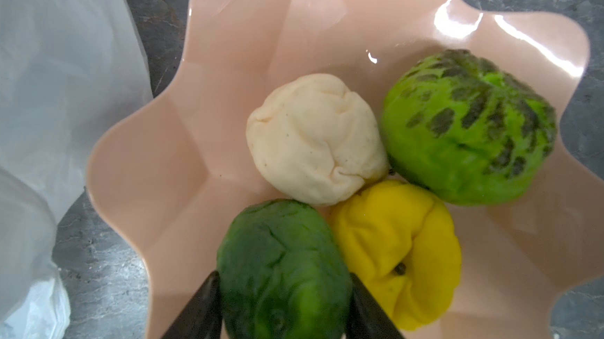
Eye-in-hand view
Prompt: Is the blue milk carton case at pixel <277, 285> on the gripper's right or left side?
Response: I can't spot any blue milk carton case.

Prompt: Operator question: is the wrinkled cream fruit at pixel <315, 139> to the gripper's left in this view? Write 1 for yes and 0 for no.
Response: 0

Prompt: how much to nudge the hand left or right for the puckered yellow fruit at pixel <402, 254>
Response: For the puckered yellow fruit at pixel <402, 254>: 0.06 meters right.

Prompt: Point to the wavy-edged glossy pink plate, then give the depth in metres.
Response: <167, 121>, 0.11 meters

